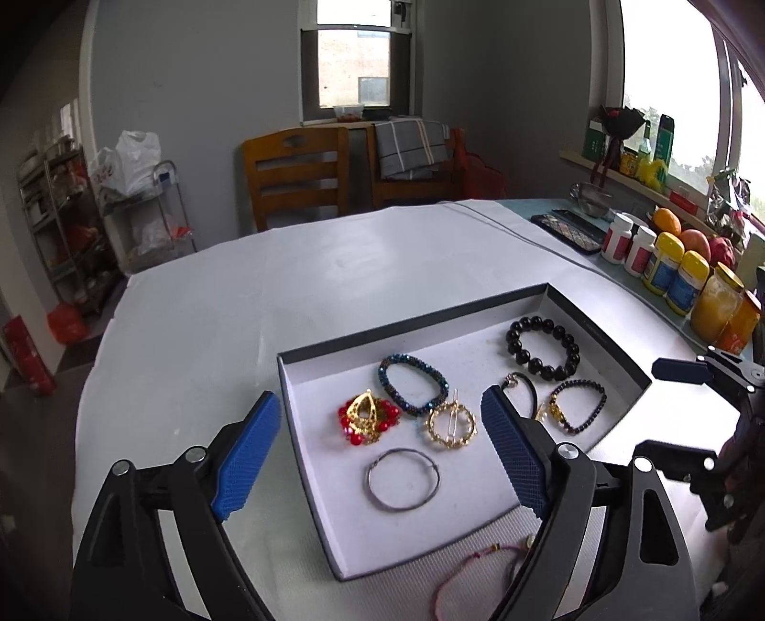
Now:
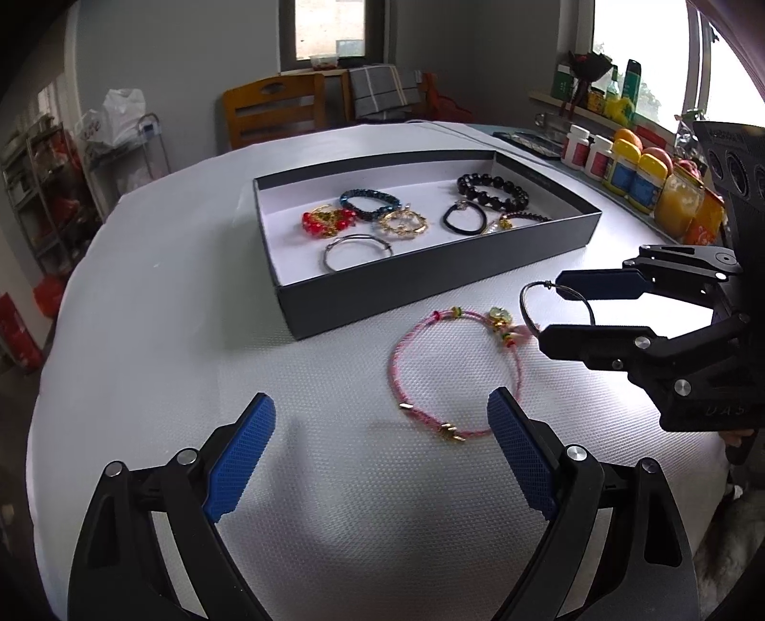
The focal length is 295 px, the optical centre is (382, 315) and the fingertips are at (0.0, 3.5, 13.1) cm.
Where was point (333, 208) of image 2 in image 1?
[372, 396]
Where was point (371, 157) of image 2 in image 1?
[413, 320]
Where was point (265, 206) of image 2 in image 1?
[293, 378]
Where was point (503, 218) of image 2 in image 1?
[553, 400]
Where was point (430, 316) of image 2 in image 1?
[472, 560]
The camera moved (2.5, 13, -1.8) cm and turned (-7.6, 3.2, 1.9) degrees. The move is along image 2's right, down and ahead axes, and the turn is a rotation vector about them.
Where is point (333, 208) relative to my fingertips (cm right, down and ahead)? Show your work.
In image 1: (372, 396)
Lens distortion: small
Without the rotation = (372, 396) rotated by (7.6, -3.2, -1.9) degrees = (358, 356)
Parallax in y = 356 − 208 = 148 px
Pixels from centre = 356 − 315 = 41 px
Depth = (focal length × move down − pixels from centre × move ahead) / parallax = (295 × 13 − 41 × (-1.8)) / 148 = (3835 − (-73.8)) / 148 = 3908.8 / 148 = 26.4 cm
Right of the camera ≈ -4.7 cm
Down from the camera ≈ -10.2 cm
Offset = (right, down, depth) − fingertips = (-4.7, -10.2, 26.4) − (0.0, 3.5, 13.1) = (-4.7, -13.7, 13.3) cm
If I closed now, would that point be between the fingertips? no
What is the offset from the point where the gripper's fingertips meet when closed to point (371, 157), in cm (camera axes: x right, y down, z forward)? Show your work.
In image 1: (413, 320)
Lens distortion: too large to triangulate
Depth ≈ 26.8 cm
Right of the camera ≈ -1.1 cm
Down from the camera ≈ -16.0 cm
Offset = (right, down, depth) − fingertips = (-1.1, -16.0, 26.8) − (0.0, 3.5, 13.1) = (-1.1, -19.5, 13.7) cm
If I closed now, would that point be between the fingertips? no
